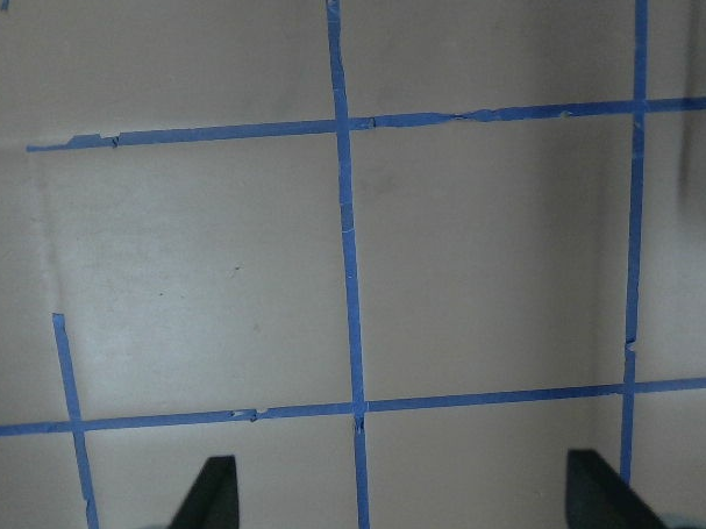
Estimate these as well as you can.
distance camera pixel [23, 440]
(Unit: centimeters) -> Depth: 47.4 cm.
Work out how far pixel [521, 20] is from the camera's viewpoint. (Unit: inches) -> Approximately 16.4 in.
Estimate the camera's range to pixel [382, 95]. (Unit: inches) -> Maybe 16.8 in.
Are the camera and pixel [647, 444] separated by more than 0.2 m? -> yes
